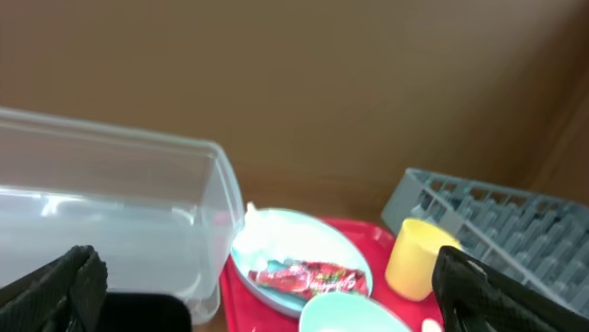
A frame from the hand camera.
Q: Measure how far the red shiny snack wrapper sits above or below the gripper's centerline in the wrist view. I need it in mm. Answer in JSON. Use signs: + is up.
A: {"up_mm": -236}
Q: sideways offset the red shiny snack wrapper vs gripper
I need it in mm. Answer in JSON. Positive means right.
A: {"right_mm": 45}
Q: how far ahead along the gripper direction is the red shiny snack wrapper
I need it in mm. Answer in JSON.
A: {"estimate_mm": 207}
